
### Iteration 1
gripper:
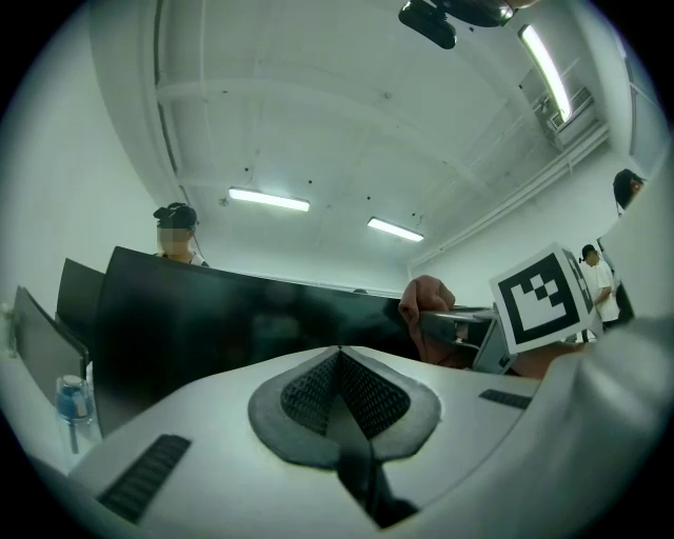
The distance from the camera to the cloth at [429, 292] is 0.21 m.
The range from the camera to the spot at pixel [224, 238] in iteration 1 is 3.01 m.
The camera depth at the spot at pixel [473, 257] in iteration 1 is 2.55 m.

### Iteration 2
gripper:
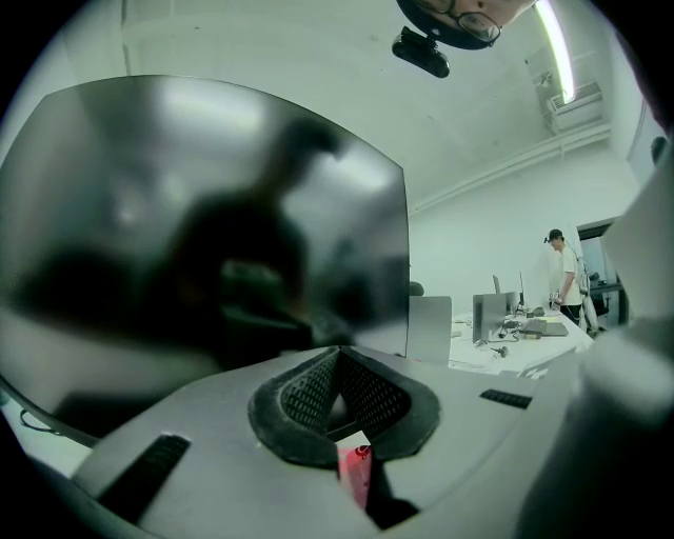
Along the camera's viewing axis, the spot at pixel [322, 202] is 0.15 m out.
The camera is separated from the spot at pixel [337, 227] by 0.16 m.
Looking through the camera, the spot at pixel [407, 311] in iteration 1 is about 0.21 m away.
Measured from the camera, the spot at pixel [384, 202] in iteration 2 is 0.20 m away.
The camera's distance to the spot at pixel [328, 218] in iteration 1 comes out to 3.14 m.
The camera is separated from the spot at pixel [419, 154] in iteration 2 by 2.31 m.
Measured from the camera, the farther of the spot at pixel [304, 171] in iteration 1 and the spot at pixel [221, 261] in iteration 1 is the spot at pixel [221, 261] in iteration 1.
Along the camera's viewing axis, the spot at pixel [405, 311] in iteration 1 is 0.21 m out.
